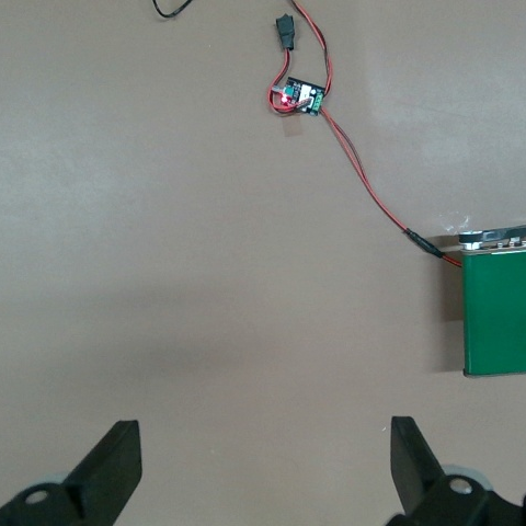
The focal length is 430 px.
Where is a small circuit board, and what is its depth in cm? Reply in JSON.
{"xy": [297, 92], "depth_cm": 52.6}
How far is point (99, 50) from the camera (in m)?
0.530
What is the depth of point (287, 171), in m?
0.550
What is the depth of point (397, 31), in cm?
52.0
